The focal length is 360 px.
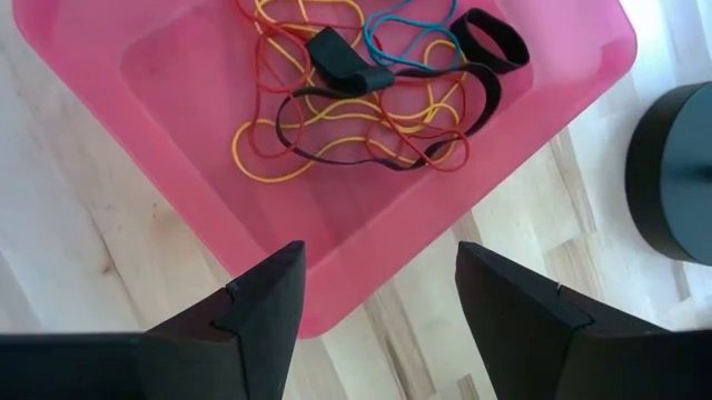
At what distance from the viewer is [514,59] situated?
0.814ft

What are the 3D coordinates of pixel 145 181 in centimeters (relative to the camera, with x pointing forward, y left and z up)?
(20.5, 11.9, 1.1)

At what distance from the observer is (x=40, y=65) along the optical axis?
0.191 meters

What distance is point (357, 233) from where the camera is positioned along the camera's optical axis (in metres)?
0.238

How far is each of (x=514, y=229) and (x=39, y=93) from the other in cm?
30.8

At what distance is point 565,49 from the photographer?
10.33 inches

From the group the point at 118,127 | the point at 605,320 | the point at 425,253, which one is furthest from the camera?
the point at 425,253

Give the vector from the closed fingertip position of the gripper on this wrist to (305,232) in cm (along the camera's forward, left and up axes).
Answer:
(12.0, 4.2, -0.2)

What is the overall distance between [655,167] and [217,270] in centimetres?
32.7

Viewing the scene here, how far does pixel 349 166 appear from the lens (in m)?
0.234

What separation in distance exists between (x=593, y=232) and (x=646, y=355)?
0.288 metres

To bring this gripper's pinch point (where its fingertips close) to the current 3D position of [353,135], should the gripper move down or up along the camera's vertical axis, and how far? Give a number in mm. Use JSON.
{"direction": "up", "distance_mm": 60}

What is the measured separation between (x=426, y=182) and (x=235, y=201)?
4.91 inches

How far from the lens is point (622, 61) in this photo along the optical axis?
0.211m

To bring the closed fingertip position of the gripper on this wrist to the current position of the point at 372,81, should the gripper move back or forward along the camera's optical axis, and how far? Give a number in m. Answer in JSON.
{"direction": "forward", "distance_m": 0.098}

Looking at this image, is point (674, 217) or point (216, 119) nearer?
point (216, 119)

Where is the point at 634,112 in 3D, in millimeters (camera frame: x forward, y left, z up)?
(295, -230, 72)

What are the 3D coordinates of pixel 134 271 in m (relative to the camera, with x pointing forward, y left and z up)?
(0.205, 0.126, -0.041)

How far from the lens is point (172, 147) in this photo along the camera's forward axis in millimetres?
208

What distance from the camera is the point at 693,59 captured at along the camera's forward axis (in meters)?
0.306

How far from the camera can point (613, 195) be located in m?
0.293

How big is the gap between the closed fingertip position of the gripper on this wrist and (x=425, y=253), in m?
0.149

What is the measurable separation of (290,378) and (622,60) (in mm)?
280

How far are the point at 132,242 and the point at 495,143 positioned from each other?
23.9 centimetres

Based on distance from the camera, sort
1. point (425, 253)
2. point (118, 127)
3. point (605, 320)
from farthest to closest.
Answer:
point (425, 253), point (118, 127), point (605, 320)

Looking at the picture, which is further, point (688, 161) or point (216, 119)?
point (688, 161)

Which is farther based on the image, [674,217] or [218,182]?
[674,217]
